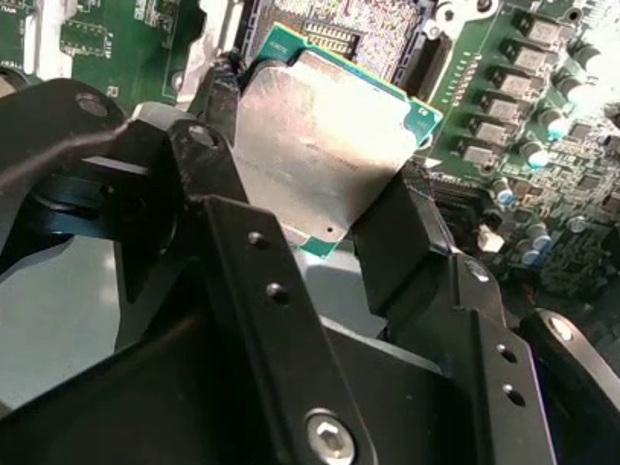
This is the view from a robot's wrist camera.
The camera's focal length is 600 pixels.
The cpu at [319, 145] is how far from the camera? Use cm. Looks like 14.1 cm.
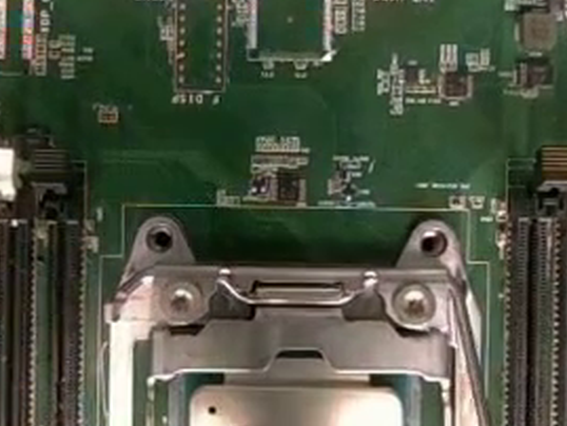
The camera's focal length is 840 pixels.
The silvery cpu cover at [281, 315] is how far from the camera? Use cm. Looks like 16.6 cm.
